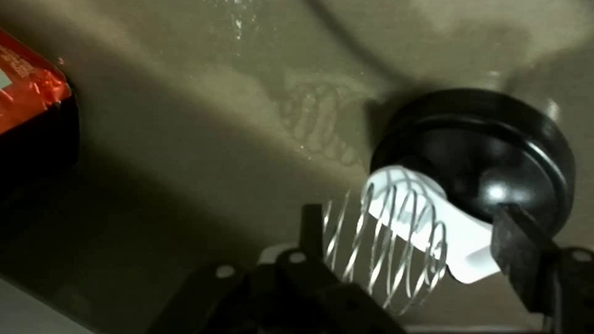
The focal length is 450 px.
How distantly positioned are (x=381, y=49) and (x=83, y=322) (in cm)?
31.9

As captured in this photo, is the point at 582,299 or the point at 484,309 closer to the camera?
the point at 582,299

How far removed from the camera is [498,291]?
0.921 feet

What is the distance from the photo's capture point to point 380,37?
0.202m

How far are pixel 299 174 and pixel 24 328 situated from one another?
0.251 metres

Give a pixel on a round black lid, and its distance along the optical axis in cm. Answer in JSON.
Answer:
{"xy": [487, 147], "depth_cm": 18.5}

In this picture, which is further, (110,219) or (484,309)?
(110,219)

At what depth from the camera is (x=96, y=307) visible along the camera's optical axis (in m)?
0.378

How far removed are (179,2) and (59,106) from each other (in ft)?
0.493

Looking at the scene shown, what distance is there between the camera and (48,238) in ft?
1.316

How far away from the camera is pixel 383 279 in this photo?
1.079ft

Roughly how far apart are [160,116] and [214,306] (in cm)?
23.4

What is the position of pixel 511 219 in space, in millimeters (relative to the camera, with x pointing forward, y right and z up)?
(148, 73, -18)

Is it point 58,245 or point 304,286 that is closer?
point 304,286

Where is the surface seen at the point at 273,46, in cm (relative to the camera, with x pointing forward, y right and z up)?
(23.3, -1.2, 6.0)

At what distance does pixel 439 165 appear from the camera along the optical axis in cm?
20.0

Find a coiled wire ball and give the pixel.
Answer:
(390, 239)

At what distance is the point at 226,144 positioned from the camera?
303mm

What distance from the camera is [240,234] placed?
0.373 meters
